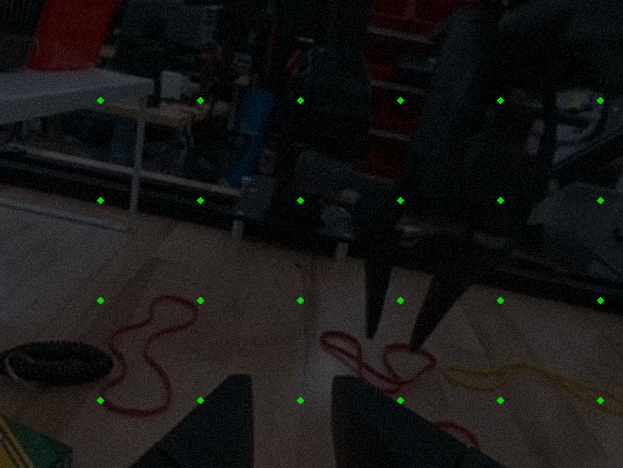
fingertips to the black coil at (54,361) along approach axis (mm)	181
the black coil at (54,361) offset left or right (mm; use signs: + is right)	-111
